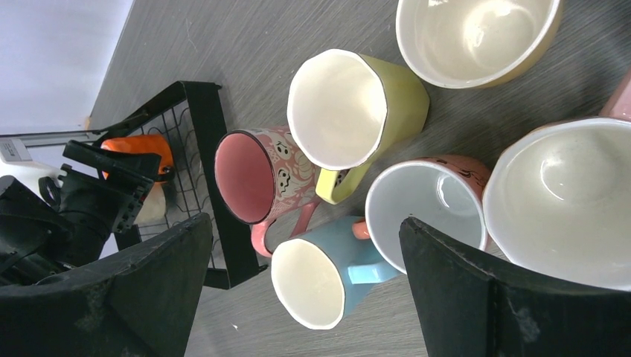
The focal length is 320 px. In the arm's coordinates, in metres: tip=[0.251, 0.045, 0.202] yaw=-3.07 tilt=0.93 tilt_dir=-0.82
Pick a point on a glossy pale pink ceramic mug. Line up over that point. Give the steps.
Glossy pale pink ceramic mug: pixel (283, 170)
Going straight down, the gripper lands at: (405, 183)
Gap right in the picture: about -0.096 m
Gap up in the picture: about 0.003 m
Picture right, in the arm's axes = (cos(yaw), sin(yaw)) = (cos(-3.07), sin(-3.07)) = (-0.997, -0.072)
Picture up, in the arm's axes = (-sin(yaw), cos(yaw)) = (0.072, -0.997)
Move = gap right * picture right + gap up * picture up = -0.096 * (-0.997, -0.072) + 0.003 * (0.072, -0.997) = (0.096, 0.004) m
New position = tip + move = (0.251, 0.045) + (0.096, 0.004) = (0.347, 0.049) m
Distance to move = sqrt(0.096^2 + 0.004^2) = 0.096 m
Lined up already (within 0.02 m)? 0.096 >= 0.02, so no
